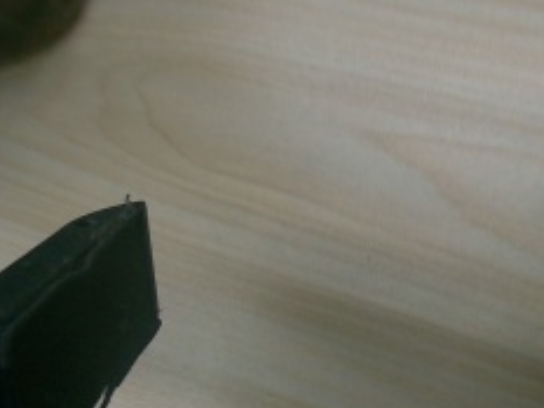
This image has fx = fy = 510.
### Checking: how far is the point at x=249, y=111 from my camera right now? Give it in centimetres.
The point at x=249, y=111 sits 14.6 cm from the camera.

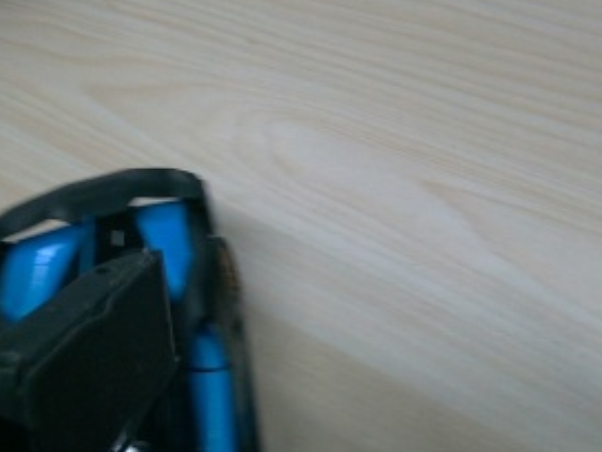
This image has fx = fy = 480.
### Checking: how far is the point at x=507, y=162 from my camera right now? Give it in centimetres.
The point at x=507, y=162 sits 17.2 cm from the camera.

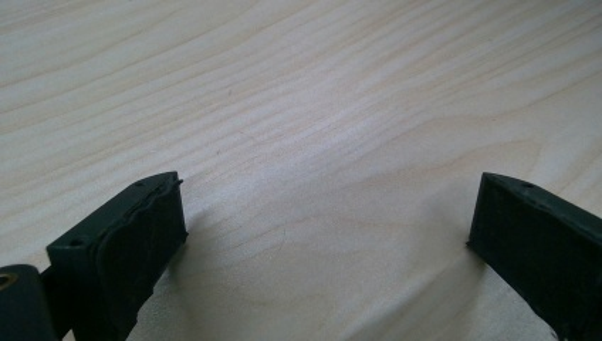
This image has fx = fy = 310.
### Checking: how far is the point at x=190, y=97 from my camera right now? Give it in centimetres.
The point at x=190, y=97 sits 12.4 cm from the camera.

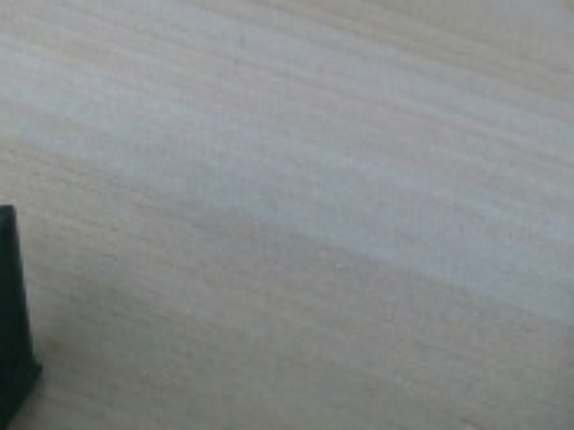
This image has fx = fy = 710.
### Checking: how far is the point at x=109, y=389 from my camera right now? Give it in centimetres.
The point at x=109, y=389 sits 9.8 cm from the camera.

